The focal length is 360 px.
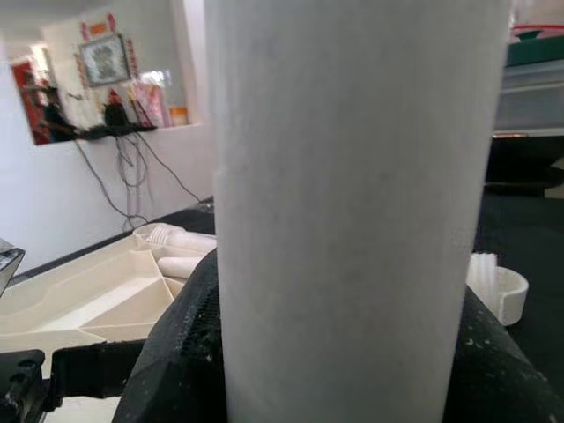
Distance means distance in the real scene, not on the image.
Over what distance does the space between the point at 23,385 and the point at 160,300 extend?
0.202 meters

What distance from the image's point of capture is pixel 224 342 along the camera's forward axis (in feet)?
0.198

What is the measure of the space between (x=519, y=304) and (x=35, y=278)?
0.500 m

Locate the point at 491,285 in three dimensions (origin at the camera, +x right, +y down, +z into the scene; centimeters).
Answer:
(16.2, 5.9, 27.9)

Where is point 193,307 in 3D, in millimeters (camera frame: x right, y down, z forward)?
(-16, 18, 67)

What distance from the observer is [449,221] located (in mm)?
56

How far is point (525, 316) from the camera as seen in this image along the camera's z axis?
324 millimetres

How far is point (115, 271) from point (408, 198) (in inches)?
18.18

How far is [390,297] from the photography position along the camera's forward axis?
0.056 m

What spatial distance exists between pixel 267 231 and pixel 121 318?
32.4 centimetres

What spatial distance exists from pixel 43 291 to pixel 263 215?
0.444 m

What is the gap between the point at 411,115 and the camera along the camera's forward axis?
4.9cm

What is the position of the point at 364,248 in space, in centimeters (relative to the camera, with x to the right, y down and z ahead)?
(1.2, 0.6, 5.4)

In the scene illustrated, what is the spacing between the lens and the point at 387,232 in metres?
0.053

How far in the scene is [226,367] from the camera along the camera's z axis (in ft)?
0.197

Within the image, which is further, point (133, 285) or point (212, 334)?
point (133, 285)

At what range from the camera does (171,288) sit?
1.235ft

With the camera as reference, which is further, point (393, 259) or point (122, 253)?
point (122, 253)

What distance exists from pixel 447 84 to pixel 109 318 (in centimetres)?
35.1

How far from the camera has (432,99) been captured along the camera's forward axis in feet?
0.162

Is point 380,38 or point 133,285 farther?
point 133,285
